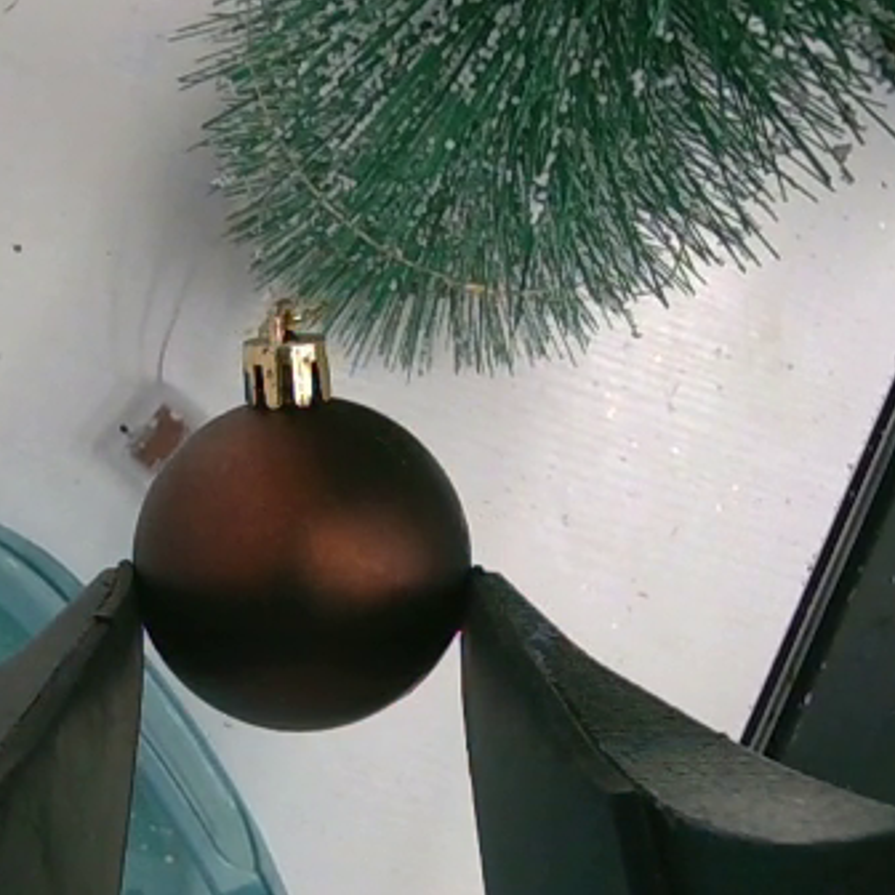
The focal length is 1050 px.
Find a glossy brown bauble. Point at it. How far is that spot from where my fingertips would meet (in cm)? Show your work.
Where the fingertips would meet: pixel (306, 595), depth ≈ 14.9 cm
Glossy brown bauble: pixel (302, 544), depth ≈ 12.9 cm
Ahead = object depth - fingertip depth = 12.9 - 14.9 = -2.0 cm
Right of the fingertips ≈ 0.0 cm
Down from the fingertips ≈ -0.8 cm
Distance = √(ahead² + right² + down²) = √((-2.0)² + 0.0² + (-0.8)²) = 2.2 cm
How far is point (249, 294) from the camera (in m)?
0.373
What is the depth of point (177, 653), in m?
0.140
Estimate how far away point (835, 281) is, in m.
0.392
